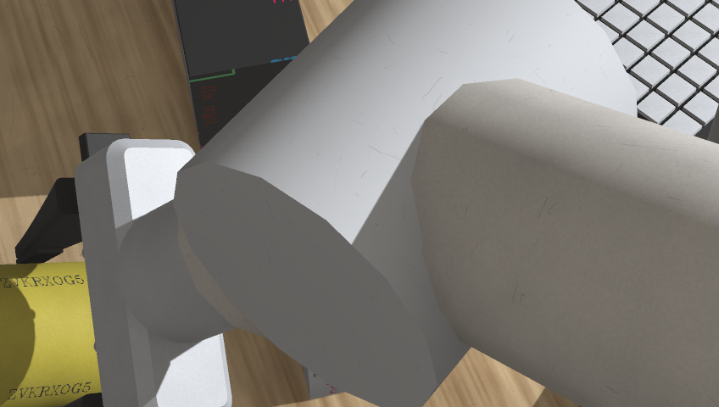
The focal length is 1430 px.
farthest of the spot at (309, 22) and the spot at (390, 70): spot at (309, 22)
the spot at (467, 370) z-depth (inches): 29.0
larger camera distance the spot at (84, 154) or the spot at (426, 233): spot at (84, 154)
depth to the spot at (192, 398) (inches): 19.1
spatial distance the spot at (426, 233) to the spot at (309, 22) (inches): 21.5
